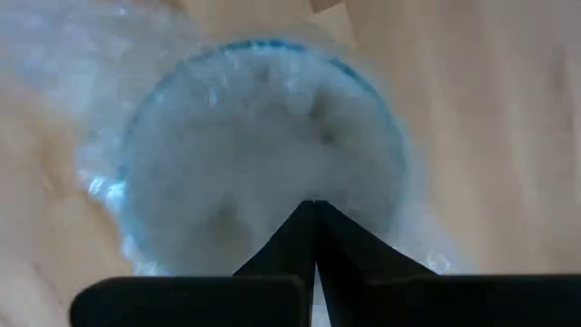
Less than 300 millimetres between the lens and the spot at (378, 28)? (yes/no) yes
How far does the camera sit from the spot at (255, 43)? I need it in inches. roughly 6.7 inches
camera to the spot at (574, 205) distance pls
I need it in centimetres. roughly 22.5 centimetres
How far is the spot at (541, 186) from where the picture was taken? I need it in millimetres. roughly 218 millimetres
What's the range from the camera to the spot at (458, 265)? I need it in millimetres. roughly 230 millimetres
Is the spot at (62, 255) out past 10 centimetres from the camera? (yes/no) yes
